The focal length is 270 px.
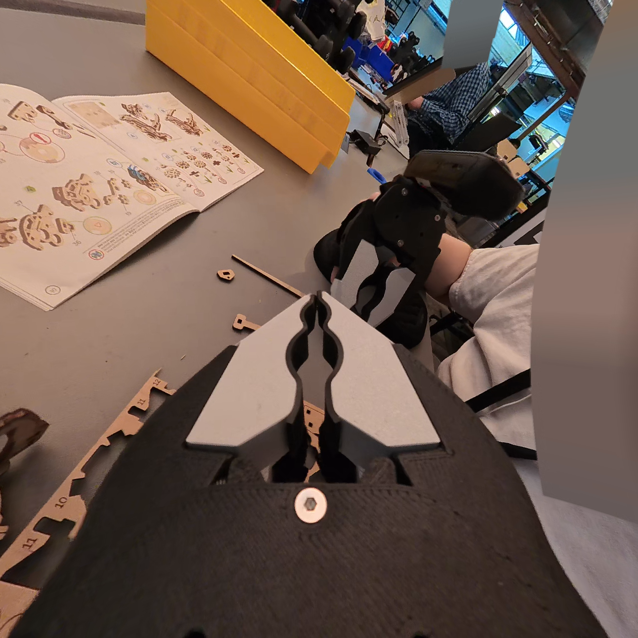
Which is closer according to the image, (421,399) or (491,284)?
(421,399)

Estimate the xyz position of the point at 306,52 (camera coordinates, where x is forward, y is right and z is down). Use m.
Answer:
(0.477, -0.022, -0.475)

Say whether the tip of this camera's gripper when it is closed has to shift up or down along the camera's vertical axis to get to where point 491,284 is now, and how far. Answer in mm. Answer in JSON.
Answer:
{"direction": "up", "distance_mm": 32}

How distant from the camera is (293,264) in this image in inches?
11.85

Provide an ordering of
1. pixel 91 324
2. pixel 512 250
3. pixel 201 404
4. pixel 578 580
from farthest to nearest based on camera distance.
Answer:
pixel 512 250 → pixel 578 580 → pixel 91 324 → pixel 201 404

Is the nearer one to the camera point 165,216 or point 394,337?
point 165,216

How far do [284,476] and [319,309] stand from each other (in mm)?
120

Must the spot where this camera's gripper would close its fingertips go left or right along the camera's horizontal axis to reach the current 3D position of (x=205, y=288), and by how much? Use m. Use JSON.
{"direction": "left", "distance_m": 0.092}

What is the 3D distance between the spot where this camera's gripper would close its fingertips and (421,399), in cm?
9.1

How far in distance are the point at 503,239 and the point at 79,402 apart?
0.865 metres

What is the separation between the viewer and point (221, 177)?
0.306 meters

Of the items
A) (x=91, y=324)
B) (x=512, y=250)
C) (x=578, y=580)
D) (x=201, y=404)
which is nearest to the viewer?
(x=201, y=404)

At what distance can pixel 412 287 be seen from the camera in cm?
25.9

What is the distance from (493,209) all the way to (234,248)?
0.213 meters

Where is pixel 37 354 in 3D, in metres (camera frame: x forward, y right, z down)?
(0.140, -0.147, 0.018)

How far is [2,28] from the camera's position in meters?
0.238

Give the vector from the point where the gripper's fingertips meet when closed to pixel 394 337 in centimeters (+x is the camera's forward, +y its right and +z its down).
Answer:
(17.4, 9.2, 3.7)

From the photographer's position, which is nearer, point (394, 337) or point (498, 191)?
point (498, 191)

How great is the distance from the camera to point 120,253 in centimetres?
18.5

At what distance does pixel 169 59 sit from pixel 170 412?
49.8 cm

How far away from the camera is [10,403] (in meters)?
0.126

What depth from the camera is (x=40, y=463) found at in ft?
0.398

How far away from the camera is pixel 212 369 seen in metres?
0.086

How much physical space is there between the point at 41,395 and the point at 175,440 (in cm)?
12.3

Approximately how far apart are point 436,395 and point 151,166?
306mm

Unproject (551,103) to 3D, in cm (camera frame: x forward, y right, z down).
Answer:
(482.0, 418.6, -388.7)

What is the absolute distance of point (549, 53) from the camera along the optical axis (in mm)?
4451
